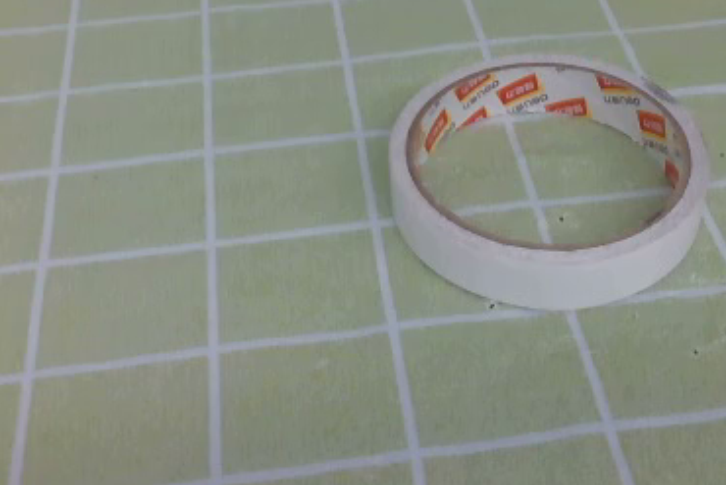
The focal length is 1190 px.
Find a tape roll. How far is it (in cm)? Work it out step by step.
Pixel: (517, 273)
Endpoints: (391, 182), (707, 182)
Size in the image = 707 - 391 = 316 px
True size ~ 9.2 cm
Distance from the camera = focal length * true size / size in the image = 1190 * 9.2 / 316 = 34.6 cm
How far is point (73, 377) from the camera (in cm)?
32.4
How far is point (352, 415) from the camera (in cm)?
31.0
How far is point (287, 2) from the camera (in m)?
0.462
